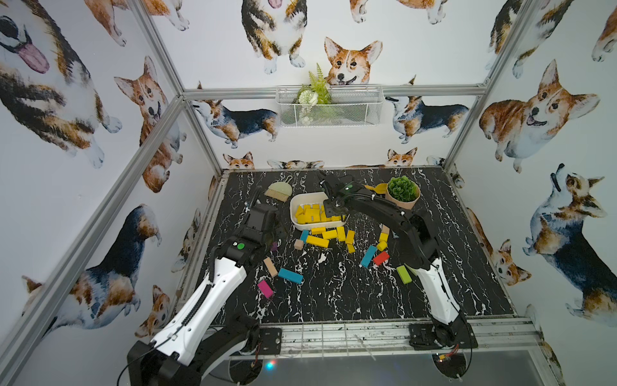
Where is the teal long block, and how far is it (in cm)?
(292, 276), 88.0 cm
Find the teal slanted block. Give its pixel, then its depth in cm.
(368, 255), 92.9 cm
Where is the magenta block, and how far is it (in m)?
(263, 286), 0.861 m
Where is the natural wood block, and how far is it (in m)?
(272, 269), 0.898 m
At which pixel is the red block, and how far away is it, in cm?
(379, 260), 92.5 cm
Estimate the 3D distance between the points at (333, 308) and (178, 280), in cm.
60.3
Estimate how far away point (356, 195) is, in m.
0.70
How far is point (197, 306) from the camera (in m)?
0.44
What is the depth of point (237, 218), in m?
1.06
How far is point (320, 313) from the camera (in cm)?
80.7
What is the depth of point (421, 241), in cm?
60.6
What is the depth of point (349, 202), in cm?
71.4
